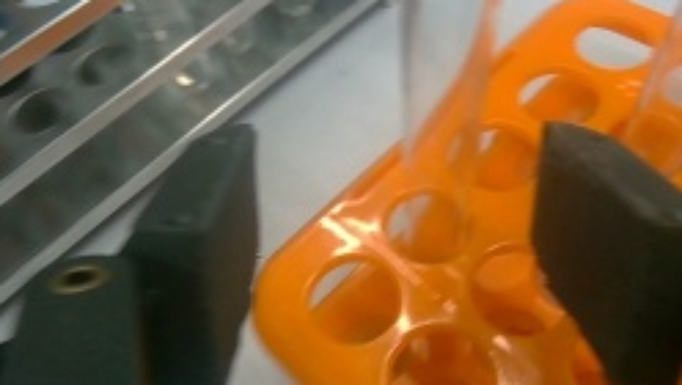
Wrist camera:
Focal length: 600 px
Prompt: How do pixel (x=675, y=347) and the orange rack seen at (x=433, y=375) compare, which is closer to the camera? Reply in plain English.
Response: Looking at pixel (x=675, y=347) and the orange rack seen at (x=433, y=375), the camera sits closer to pixel (x=675, y=347).

Prompt: How much distance separates the camera from pixel (x=501, y=312)? Reply in plain English.
Response: The distance between the lens and pixel (x=501, y=312) is 11.3 centimetres.

Prompt: What depth would a depth sensor at the camera report for pixel (x=400, y=215)? Reply in plain English.
Response: Pixel (x=400, y=215) is at a depth of 12.7 centimetres.

Prompt: Which is further off, pixel (x=592, y=67) or pixel (x=259, y=193)? Reply in plain English.
Response: Between pixel (x=592, y=67) and pixel (x=259, y=193), the object deeper in the scene is pixel (x=259, y=193).

